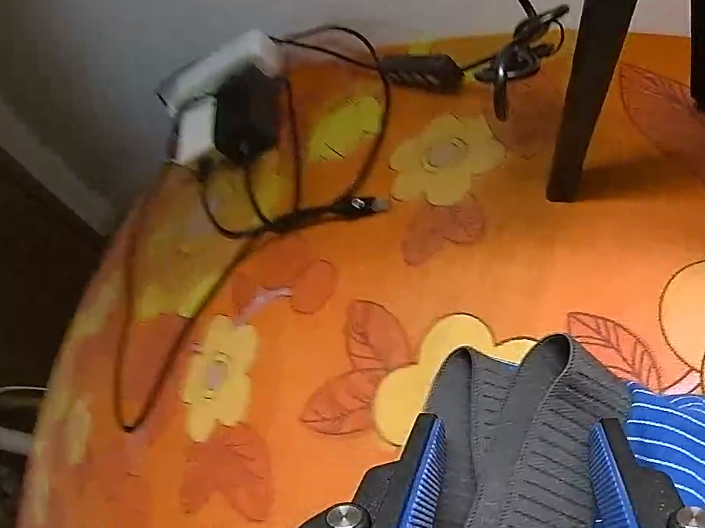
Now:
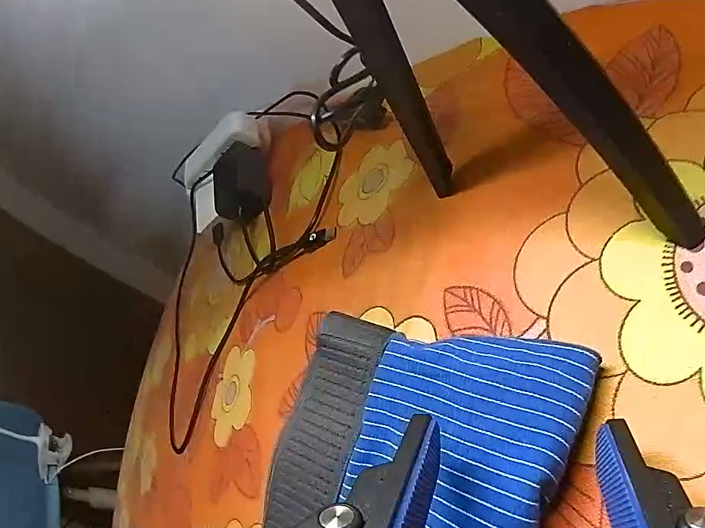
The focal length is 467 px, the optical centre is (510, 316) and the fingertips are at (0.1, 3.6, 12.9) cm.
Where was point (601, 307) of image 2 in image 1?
out of view
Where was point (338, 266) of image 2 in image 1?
[397, 249]
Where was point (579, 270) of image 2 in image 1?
out of view
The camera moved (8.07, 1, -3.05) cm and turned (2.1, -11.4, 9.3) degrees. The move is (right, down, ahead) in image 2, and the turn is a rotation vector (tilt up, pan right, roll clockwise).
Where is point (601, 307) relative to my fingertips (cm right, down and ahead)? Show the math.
In image 1: out of view, so can't triangulate
Estimated depth ≈ 15.2 cm
Right of the camera = (x - centre x) * depth / focal length = (601 - 510) * 15.2 / 467 = 3.0 cm
Down from the camera = (y - centre y) * depth / focal length = (307 - 316) * 15.2 / 467 = -0.3 cm
Offset = (right, down, depth) - fingertips = (3.0, -0.3, 15.2) - (0.1, 3.6, 12.9) = (2.9, -3.9, 2.3) cm
Between the fingers? no
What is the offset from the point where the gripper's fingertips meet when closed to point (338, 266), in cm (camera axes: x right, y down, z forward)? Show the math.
In image 1: (397, 249)
Lens distortion: small
Without the rotation = (397, 249) rotated by (-2.1, 11.4, -9.3) degrees = (484, 279)
Disparity in x = 484 - 338 = 146 px
Pixels from centre = 484 - 510 = -26 px
Depth = (focal length * move right - pixels from centre * move ahead) / disparity = (467 * 8.07 - (-26) * (-3.05)) / 146 = (3768.69 - 79.3) / 146 = 3689.39 / 146 = 25.3 cm
Right of the camera ≈ -9.8 cm
Down from the camera ≈ -2.9 cm
Offset = (right, down, depth) - fingertips = (-9.8, -2.9, 25.3) - (0.1, 3.6, 12.9) = (-9.9, -6.5, 12.4) cm
Between the fingers? no
